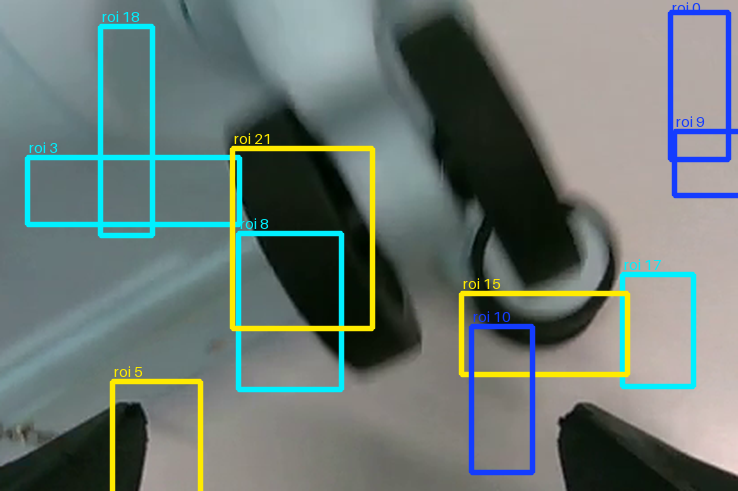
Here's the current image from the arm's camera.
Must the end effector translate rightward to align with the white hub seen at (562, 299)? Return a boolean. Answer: true
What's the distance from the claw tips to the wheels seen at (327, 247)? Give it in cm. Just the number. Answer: 4
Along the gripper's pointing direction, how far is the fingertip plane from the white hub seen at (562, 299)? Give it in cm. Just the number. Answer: 10
